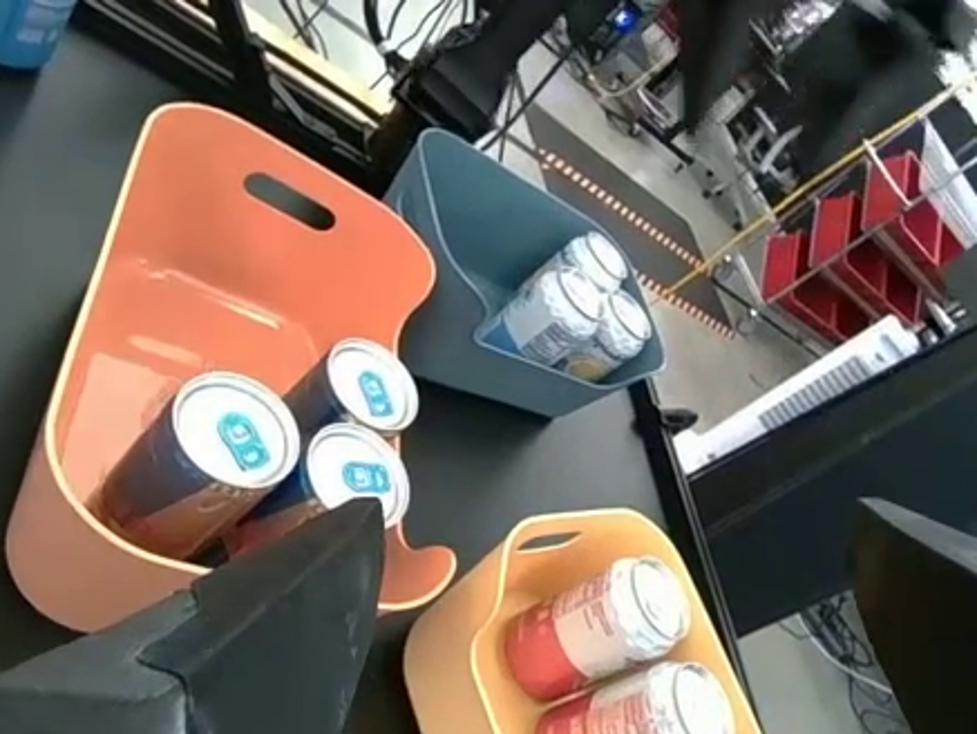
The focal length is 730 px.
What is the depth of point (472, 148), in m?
0.613
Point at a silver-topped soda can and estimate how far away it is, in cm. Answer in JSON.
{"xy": [213, 450], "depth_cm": 27.3}
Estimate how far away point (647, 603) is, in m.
0.449
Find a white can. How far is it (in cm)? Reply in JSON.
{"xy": [627, 325], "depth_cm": 64.6}
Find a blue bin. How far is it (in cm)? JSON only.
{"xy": [492, 224], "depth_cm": 69.0}
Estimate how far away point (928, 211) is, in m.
3.832
